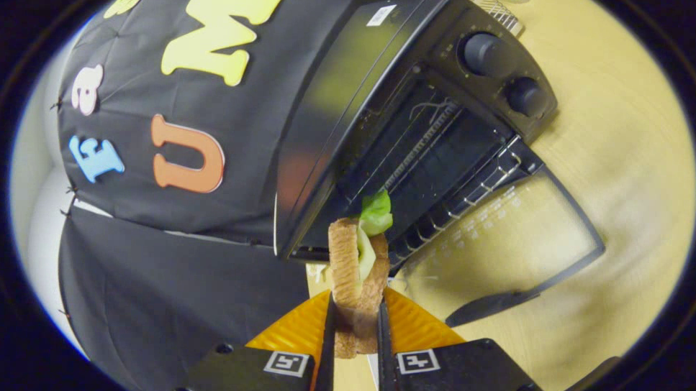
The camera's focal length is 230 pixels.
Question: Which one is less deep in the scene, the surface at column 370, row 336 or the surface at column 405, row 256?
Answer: The surface at column 370, row 336

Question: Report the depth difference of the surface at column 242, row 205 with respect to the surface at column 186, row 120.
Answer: 9.1 in

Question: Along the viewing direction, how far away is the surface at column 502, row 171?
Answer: 7.3 in

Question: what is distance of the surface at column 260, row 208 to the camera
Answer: 30.5 in

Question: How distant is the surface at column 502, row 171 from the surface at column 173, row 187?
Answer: 36.7 in

